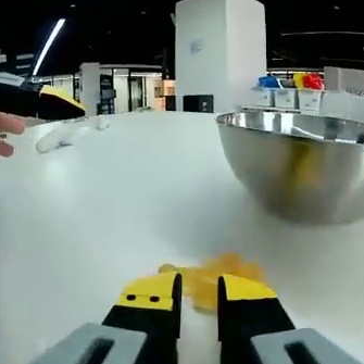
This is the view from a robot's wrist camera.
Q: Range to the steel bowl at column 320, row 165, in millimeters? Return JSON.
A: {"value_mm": 108}
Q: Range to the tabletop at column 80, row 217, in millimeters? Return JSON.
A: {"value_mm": 211}
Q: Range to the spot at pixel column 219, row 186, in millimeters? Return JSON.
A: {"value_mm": 281}
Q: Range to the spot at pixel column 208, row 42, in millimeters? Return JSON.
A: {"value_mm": 2617}
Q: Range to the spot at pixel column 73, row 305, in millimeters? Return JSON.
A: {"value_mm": 111}
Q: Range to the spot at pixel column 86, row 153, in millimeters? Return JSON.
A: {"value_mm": 466}
